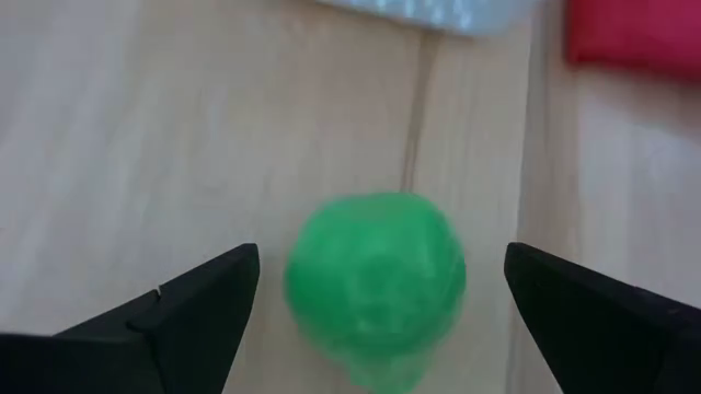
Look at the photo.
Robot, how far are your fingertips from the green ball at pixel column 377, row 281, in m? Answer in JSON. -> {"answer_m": 0.016}
